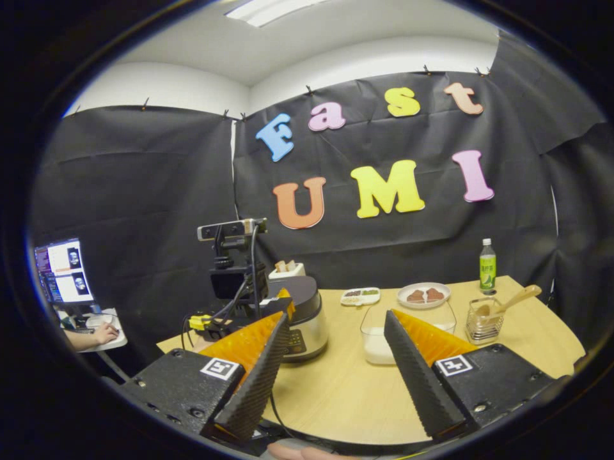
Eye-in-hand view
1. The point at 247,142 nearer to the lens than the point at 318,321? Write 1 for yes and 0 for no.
0
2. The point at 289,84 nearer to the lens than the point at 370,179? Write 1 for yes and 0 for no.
0
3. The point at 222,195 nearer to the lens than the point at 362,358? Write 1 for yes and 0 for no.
0
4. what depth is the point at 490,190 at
69.7 cm
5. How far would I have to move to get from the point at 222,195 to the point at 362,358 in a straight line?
132.6 cm
